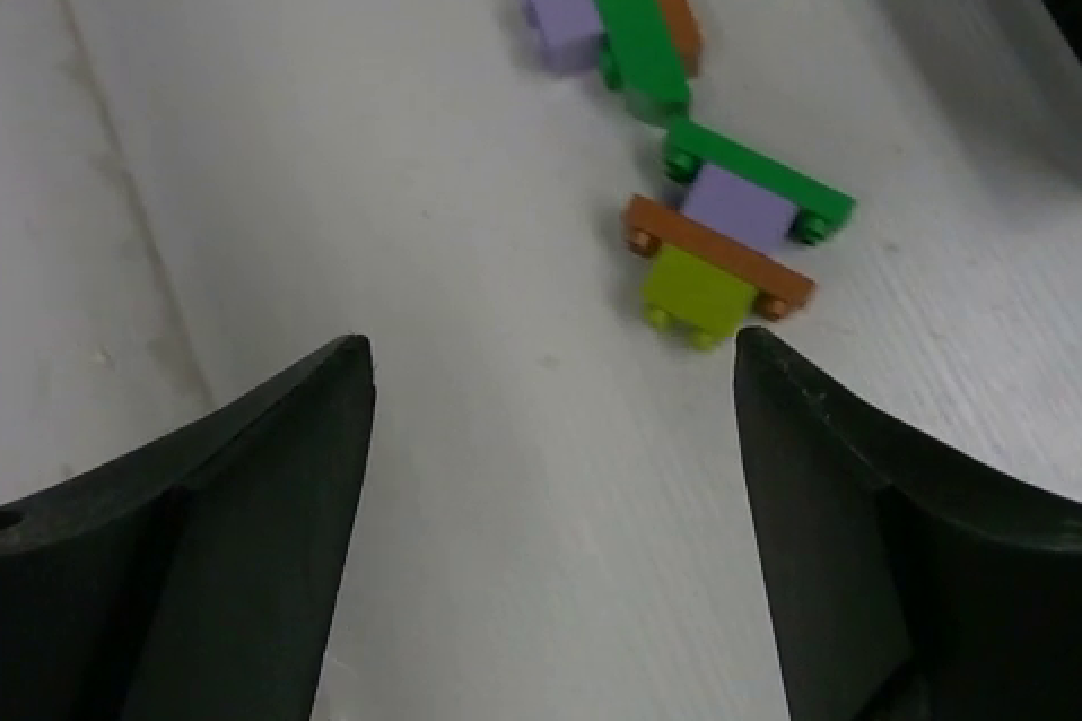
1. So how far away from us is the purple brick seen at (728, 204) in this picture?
Around 27.9 cm.
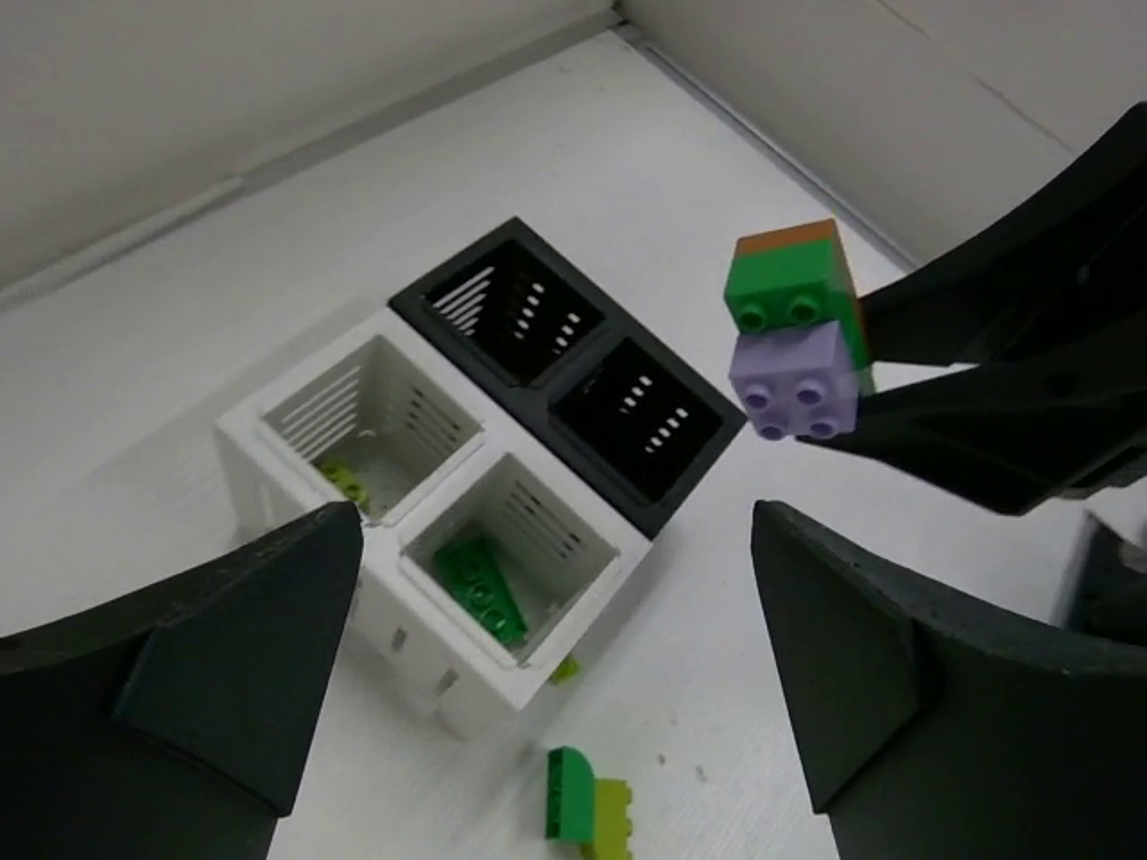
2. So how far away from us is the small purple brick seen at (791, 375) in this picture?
Around 20.6 cm.
